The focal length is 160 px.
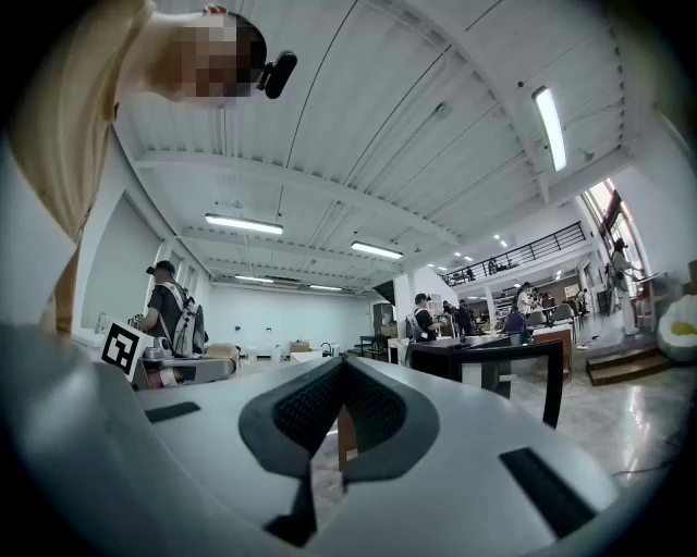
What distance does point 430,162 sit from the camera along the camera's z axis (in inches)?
65.47

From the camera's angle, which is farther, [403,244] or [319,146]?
[403,244]

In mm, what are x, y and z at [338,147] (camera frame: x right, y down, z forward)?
(-97, -1422, 1542)

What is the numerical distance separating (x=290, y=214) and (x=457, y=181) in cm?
265.5

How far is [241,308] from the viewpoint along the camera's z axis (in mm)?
5210

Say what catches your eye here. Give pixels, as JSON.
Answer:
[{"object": "fridge", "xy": [496, 364]}]

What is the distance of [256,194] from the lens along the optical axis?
210.3 centimetres

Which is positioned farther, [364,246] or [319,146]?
[364,246]

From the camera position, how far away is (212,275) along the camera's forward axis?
189.74 inches

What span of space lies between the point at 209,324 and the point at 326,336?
167.05 inches

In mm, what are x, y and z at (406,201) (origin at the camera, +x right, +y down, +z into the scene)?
(933, -1170, 2366)

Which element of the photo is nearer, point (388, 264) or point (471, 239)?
point (471, 239)

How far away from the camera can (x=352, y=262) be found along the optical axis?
4.276m

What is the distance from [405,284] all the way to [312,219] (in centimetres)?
366.4

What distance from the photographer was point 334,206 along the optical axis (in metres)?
2.476

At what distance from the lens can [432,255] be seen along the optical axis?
3.864 m

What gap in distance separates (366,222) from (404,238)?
1.061 meters

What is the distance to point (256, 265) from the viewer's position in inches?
185.02
